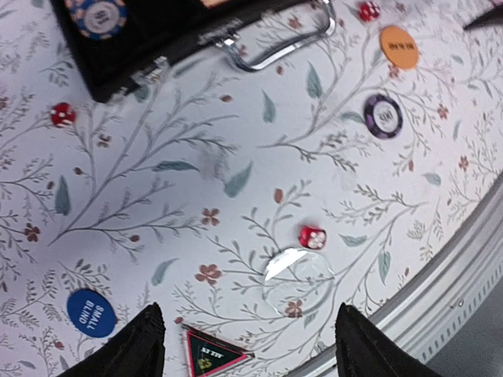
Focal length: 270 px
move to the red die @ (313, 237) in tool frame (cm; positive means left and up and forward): -5, -4, 11
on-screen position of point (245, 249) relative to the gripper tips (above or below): above
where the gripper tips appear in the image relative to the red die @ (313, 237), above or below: below
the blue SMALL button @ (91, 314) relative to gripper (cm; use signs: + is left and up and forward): 14, -10, 6
